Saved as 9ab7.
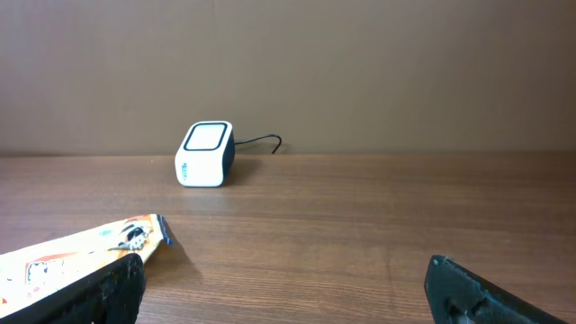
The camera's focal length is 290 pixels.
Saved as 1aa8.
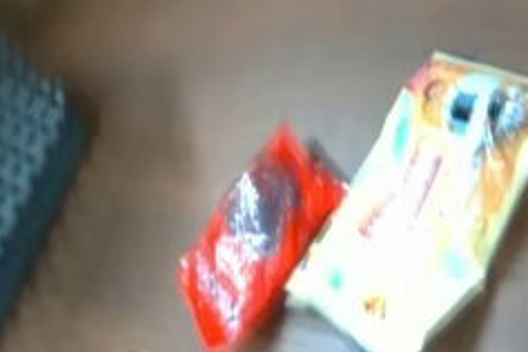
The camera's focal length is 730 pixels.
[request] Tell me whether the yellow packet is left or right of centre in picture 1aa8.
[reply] right
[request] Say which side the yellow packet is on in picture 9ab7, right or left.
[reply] left
